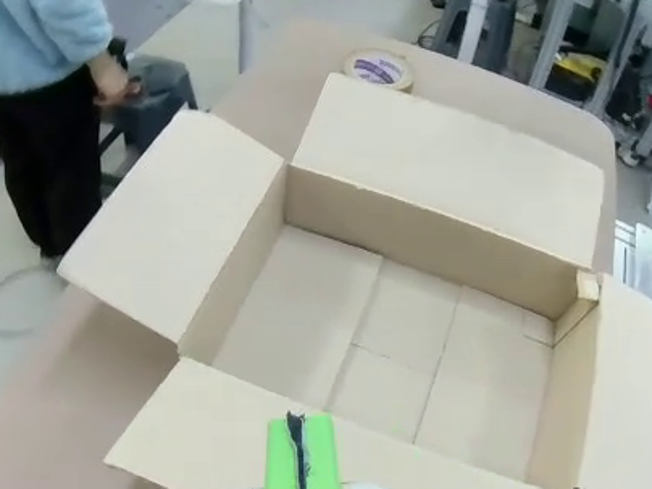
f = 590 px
What is the distance between the camera and pixel (422,26)? Tell me briefly. Roughly 9.3 feet.
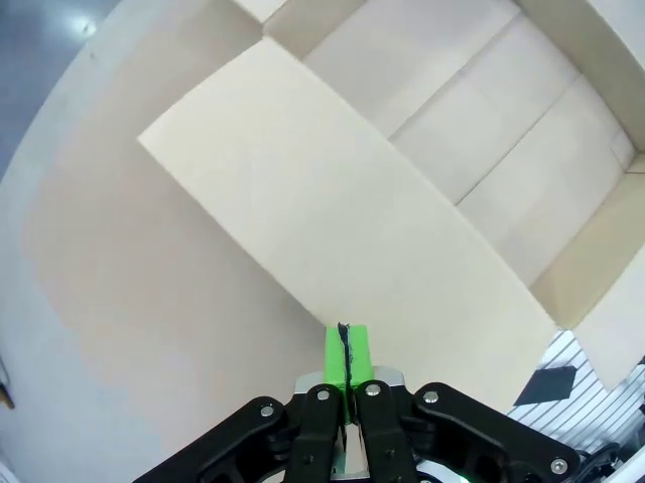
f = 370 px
What is the distance between the camera and pixel (26,329)? Tell me briefly. Roughly 1.5 feet.
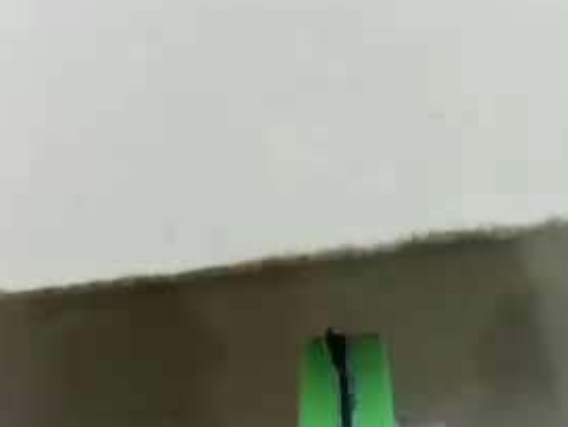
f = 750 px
What is the distance between the camera and pixel (560,76)? Tell me briefly. Roughly 0.4 feet.
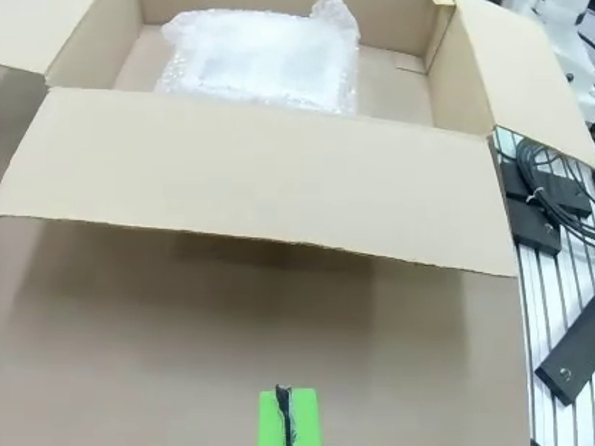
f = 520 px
What is the distance between the camera and pixel (424,143)? Tell me briefly. Roughly 1.2 feet.
